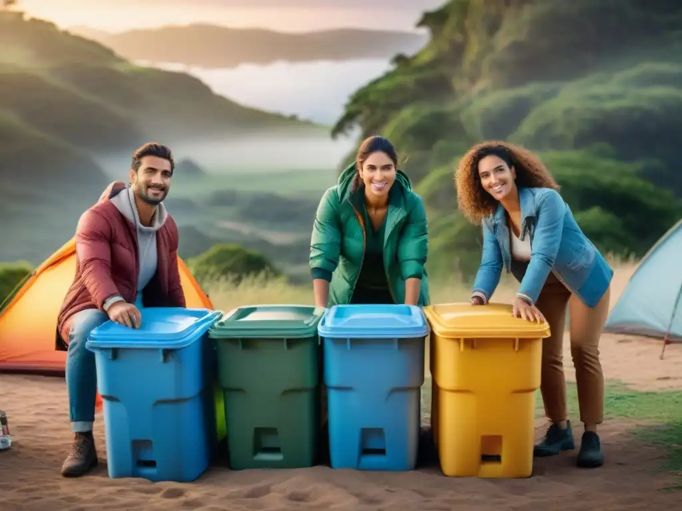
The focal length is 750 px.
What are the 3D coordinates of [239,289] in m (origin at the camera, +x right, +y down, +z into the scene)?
(-1.83, 0.61, 13.52)

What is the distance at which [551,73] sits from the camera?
55.2 ft

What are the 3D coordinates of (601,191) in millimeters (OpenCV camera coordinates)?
(5198, -1268, 14914)

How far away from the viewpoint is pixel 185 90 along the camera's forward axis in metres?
18.0

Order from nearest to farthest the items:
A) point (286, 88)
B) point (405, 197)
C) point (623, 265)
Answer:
1. point (405, 197)
2. point (623, 265)
3. point (286, 88)

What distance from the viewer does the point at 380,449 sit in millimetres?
3758

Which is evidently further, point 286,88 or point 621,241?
point 286,88

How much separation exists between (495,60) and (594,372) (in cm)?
1412

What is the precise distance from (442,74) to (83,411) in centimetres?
1463

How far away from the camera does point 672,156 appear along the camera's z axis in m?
15.9

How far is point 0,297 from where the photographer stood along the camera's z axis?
32.8ft

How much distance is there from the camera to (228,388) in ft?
12.2

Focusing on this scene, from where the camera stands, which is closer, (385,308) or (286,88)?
(385,308)

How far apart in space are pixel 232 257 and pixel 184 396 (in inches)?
474

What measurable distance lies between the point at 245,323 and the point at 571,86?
14.6 meters

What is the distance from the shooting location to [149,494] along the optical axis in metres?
3.46

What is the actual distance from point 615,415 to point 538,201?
78.2 inches

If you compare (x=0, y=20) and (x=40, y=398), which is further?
(x=0, y=20)

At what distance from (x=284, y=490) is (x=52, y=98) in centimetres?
1661

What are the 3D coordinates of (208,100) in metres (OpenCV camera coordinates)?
(-3.19, -3.73, 17.94)

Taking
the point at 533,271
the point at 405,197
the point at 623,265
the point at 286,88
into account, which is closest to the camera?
the point at 533,271

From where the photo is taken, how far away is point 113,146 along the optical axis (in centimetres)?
1834

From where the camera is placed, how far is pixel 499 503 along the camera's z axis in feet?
10.9
